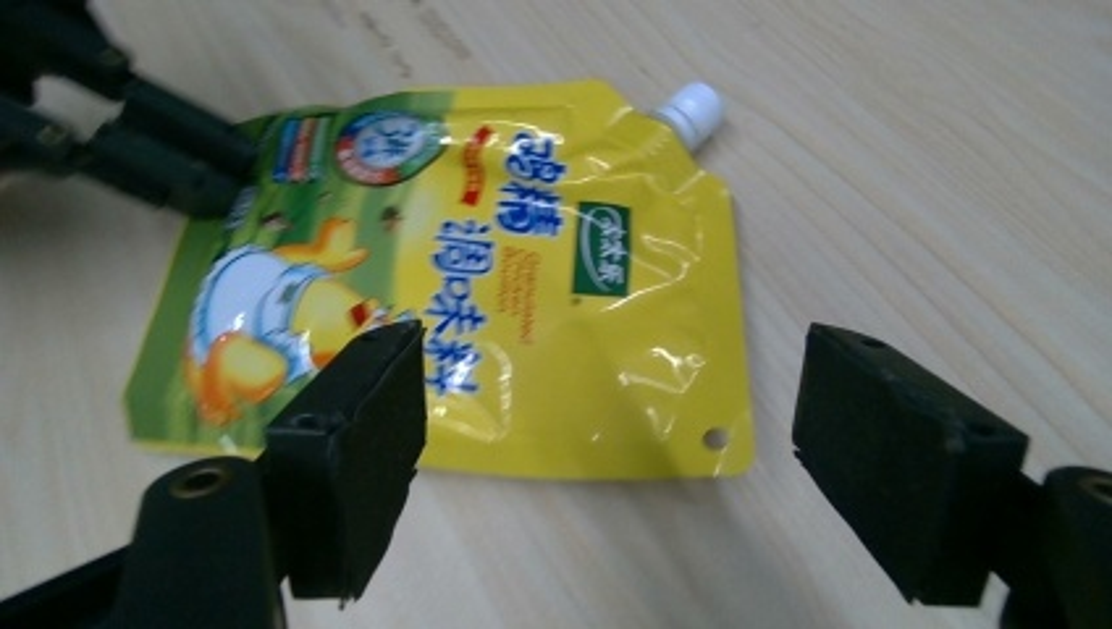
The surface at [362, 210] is 2.4 centimetres above the work surface.
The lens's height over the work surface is 18.4 centimetres.
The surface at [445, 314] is 1.9 centimetres above the work surface.
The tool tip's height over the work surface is 7.7 centimetres.
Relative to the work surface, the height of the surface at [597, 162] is 1.5 centimetres.
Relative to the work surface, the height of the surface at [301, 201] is 2.4 centimetres.
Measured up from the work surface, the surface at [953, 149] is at 0.0 centimetres.
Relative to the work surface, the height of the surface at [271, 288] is 2.3 centimetres.
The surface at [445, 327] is 1.8 centimetres above the work surface.
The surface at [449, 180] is 2.3 centimetres above the work surface.
